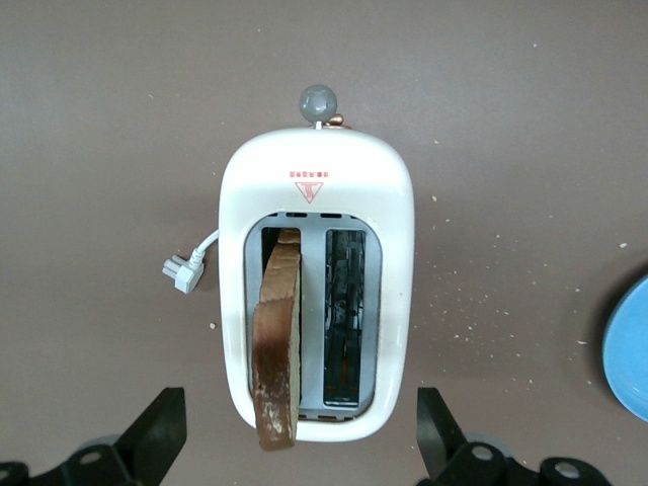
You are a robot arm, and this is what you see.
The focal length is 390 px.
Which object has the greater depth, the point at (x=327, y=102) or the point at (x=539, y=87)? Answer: The point at (x=539, y=87).
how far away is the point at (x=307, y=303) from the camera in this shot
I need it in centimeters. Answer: About 26.3 centimetres.
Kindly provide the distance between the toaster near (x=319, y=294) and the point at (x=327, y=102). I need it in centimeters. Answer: About 12.3 centimetres.
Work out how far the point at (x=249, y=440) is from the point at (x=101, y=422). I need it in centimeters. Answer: About 19.1 centimetres.
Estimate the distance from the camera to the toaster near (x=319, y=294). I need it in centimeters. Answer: About 26.2 centimetres.
